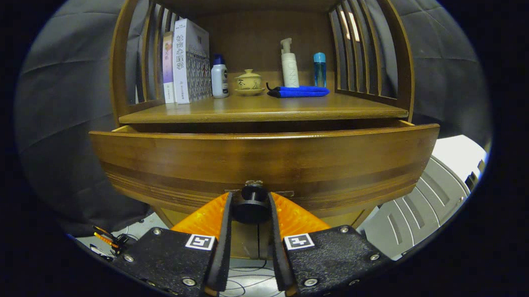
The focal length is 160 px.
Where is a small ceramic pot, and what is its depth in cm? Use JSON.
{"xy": [248, 81], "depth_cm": 41.4}
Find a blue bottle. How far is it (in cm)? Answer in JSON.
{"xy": [319, 57], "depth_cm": 39.4}
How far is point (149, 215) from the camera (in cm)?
77.2
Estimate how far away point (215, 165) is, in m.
0.160
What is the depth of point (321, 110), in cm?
21.1
